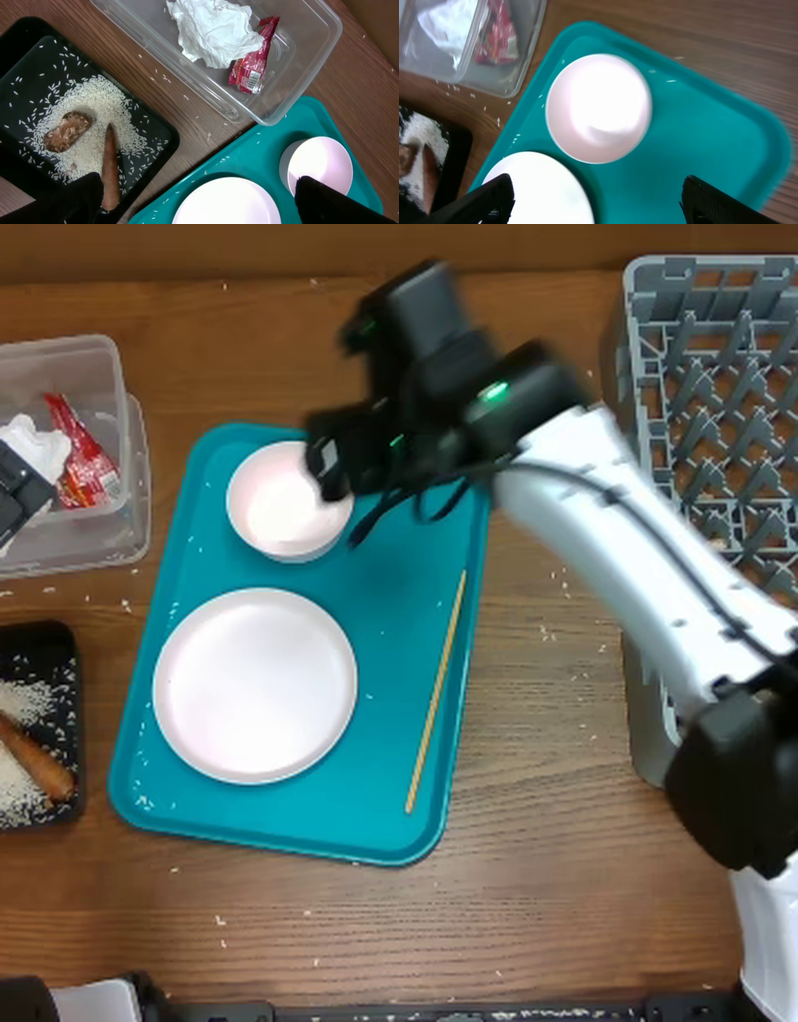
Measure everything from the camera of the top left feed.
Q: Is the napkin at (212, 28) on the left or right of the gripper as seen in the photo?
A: Right.
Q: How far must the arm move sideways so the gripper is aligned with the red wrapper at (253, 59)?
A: Approximately 3.4 in right.
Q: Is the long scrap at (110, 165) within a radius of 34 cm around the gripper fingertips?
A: yes
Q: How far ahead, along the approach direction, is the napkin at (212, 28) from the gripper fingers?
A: 10.0 in along the approach axis.
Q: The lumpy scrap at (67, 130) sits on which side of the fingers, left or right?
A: Should be left.
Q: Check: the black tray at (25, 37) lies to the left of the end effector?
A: yes
